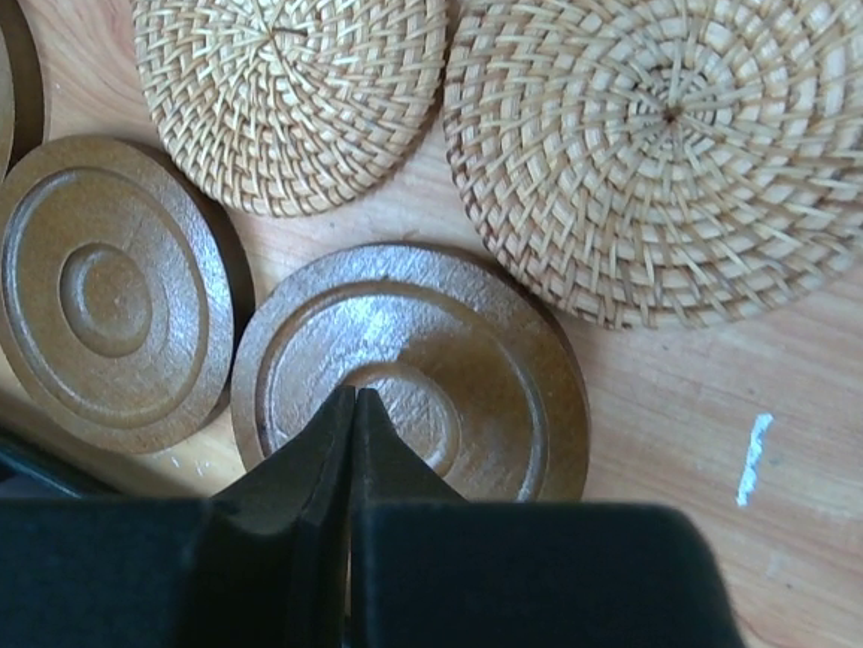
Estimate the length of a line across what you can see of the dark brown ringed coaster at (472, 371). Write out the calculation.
Physical span ≈ 10.1 cm
Opposite edges: (241, 344), (582, 392)
Span in the image = √((582 − 241)² + (392 − 344)²) = 344 px
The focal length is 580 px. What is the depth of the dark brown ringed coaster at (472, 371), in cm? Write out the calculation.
Depth = focal length × physical span / span in the image = 580 × 10.1 / 344 = 17.0 cm
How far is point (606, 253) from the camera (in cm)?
14.7
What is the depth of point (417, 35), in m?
0.146
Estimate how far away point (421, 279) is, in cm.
15.8
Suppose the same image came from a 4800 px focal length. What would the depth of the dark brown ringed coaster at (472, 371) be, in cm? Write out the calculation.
Depth = focal length × physical span / span in the image = 4800 × 10.1 / 344 = 140.9 cm
